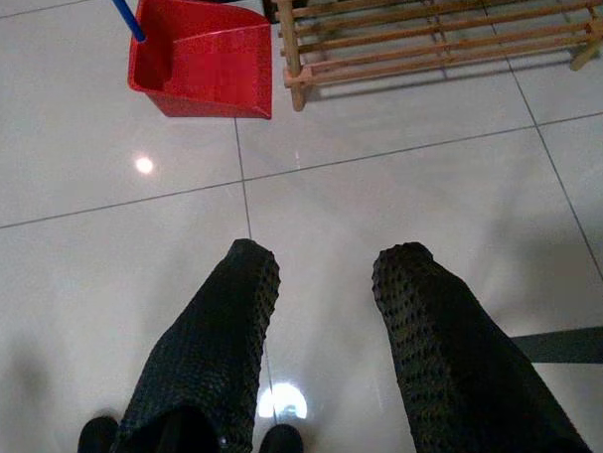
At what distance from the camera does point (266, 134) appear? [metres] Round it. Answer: 0.73
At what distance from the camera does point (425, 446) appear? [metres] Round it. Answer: 0.07
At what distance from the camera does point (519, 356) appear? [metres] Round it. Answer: 0.06
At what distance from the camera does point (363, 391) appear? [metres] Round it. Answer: 0.62
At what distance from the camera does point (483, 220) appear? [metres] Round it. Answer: 0.67
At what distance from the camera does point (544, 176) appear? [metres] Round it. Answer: 0.69
